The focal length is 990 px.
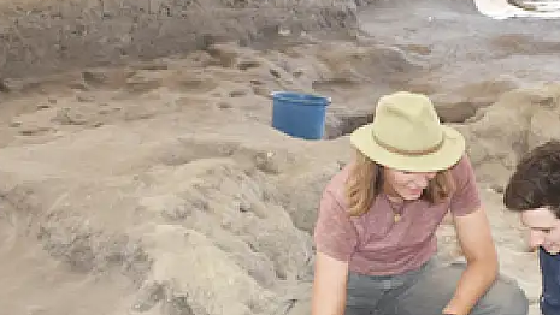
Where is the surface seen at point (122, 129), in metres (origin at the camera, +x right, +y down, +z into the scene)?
(-0.80, -0.14, 5.28)

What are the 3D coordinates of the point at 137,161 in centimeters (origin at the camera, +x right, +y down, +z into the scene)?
(-57, 2, 421)

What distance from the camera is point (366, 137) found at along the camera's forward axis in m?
2.47

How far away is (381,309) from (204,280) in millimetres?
599

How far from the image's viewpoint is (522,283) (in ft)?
12.4

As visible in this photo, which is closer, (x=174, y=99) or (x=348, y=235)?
(x=348, y=235)

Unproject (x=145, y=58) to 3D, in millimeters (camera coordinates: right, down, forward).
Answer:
(-964, -721, 7462)

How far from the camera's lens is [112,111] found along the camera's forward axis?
634 centimetres

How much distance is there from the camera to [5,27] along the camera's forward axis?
6966 mm

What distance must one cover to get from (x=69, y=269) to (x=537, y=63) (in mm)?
5173

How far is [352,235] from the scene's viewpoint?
8.20 feet

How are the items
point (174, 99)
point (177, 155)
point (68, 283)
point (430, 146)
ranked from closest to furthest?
point (430, 146), point (68, 283), point (177, 155), point (174, 99)

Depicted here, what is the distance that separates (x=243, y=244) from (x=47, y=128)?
2813 millimetres

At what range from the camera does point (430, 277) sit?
277 centimetres

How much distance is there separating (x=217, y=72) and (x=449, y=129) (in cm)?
461

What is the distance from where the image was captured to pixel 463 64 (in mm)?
7922

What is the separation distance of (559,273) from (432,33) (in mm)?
6579

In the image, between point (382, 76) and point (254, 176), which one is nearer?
point (254, 176)

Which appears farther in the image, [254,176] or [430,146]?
[254,176]

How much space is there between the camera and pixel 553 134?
5.35m

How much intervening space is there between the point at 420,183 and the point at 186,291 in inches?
39.2

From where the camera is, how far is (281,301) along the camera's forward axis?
2.93 m

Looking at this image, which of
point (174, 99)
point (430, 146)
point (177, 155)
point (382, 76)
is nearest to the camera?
point (430, 146)
